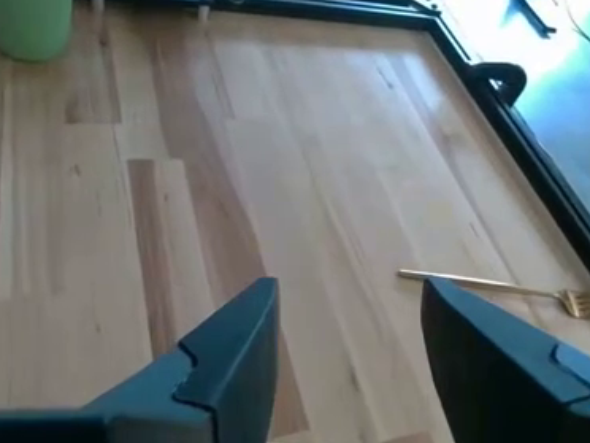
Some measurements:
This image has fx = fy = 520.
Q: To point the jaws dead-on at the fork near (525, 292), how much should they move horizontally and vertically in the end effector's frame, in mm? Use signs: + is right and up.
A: 179, -171
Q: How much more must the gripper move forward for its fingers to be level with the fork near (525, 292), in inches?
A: 11.9
